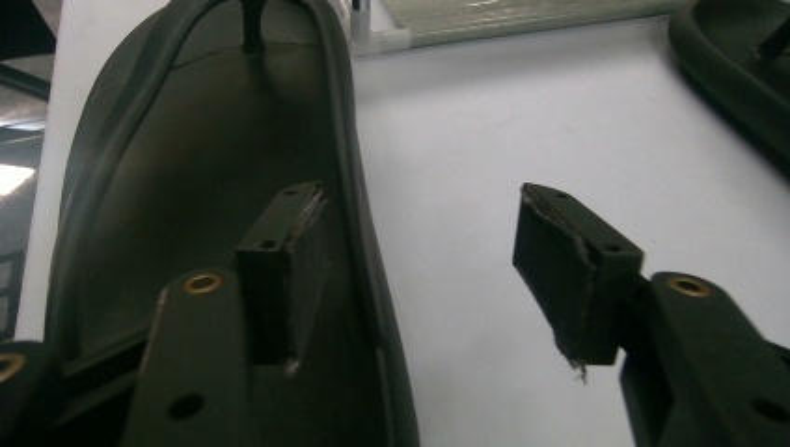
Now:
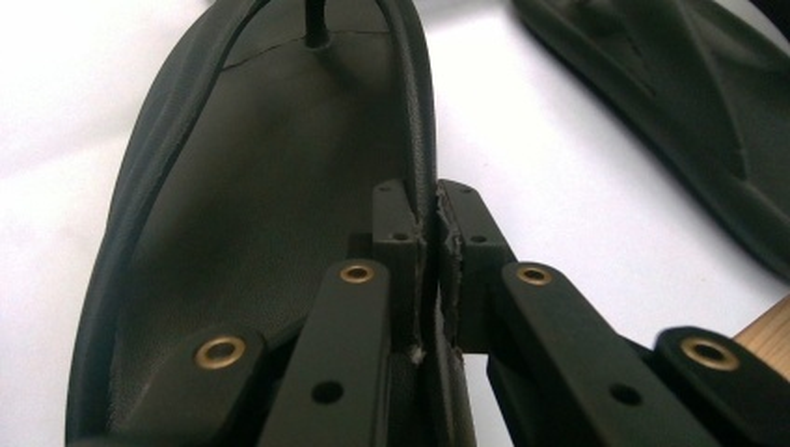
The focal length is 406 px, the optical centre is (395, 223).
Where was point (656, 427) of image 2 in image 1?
on the gripper
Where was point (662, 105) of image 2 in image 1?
out of view
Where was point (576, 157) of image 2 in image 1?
[768, 245]
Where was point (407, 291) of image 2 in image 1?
on the gripper
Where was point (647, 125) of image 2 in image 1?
out of view
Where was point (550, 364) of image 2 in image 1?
on the gripper
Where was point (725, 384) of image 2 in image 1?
on the gripper
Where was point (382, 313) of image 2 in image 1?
on the gripper
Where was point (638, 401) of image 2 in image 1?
on the gripper
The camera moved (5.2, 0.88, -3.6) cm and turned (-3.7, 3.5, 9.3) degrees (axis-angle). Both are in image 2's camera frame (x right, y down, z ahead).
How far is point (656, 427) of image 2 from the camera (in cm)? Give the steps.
Same point in image 1: it moves with the camera, so can't triangulate
Depth ≈ 4.6 cm
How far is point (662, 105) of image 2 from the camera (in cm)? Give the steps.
Same point in image 1: out of view, so can't triangulate
Depth ≈ 20.9 cm
